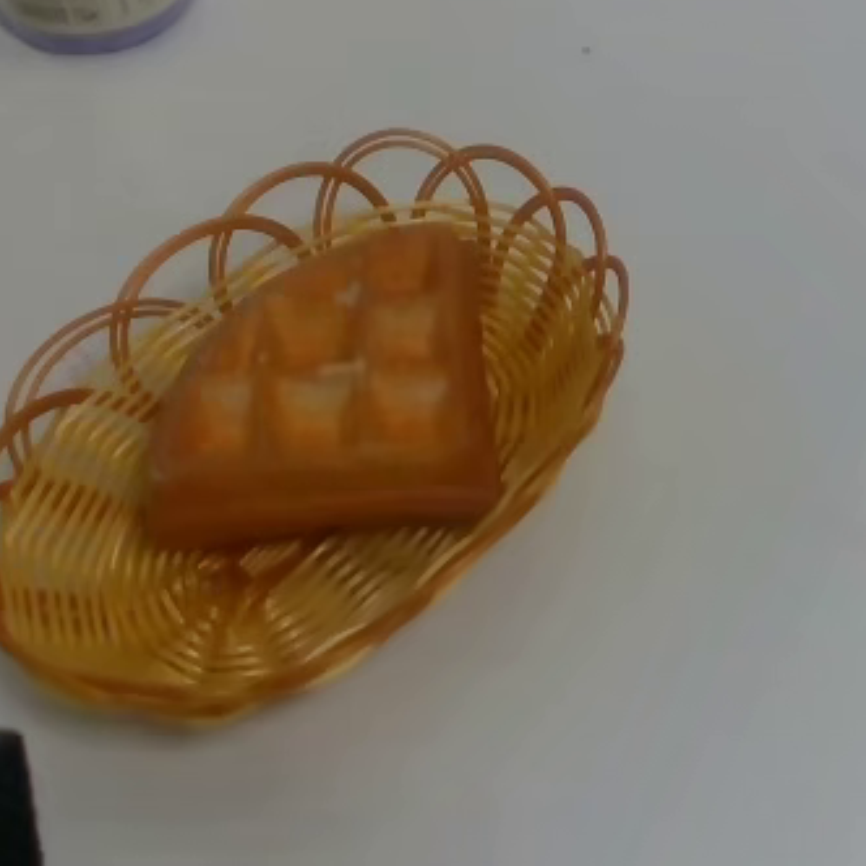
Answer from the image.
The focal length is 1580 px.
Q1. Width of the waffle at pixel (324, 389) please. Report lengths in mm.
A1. About 76 mm across.

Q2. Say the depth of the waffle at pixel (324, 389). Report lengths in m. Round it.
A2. Approximately 0.37 m.

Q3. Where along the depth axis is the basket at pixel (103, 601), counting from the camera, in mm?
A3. Estimated at 378 mm.

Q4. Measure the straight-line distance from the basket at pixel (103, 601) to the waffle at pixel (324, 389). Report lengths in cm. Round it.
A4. Around 7 cm.

